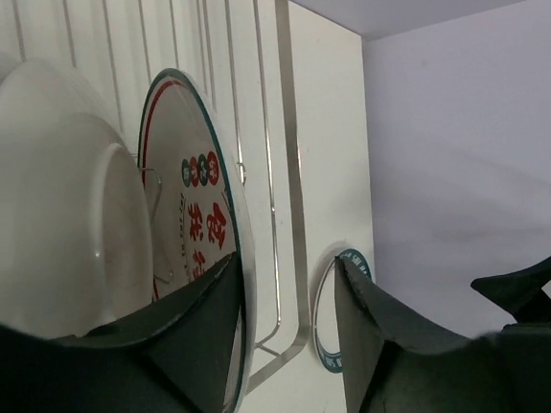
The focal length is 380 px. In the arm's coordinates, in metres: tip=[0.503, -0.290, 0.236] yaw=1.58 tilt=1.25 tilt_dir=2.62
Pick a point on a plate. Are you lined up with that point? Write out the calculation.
Plate: at (202, 222)
Going straight down, the gripper lands at: (49, 250)
Offset right in the image ~ 0.003 m
Offset up in the image ~ 0.017 m
Image right, in the arm's axes = (cos(yaw), sin(yaw)) = (cos(1.58), sin(1.58)) = (-0.009, 1.000)
Image up, in the arm's axes = (-sin(yaw), cos(yaw)) = (-1.000, -0.009)
Move = offset right * image right + offset up * image up = 0.003 * (-0.009, 1.000) + 0.017 * (-1.000, -0.009) = (-0.017, 0.003) m
Target = tip + move = (0.503, -0.290) + (-0.017, 0.003) = (0.486, -0.287) m
Length of the move = sqrt((-0.017)**2 + 0.003**2) = 0.017 m
Lined up (within 0.02 m)? 0.017 < 0.02, so yes
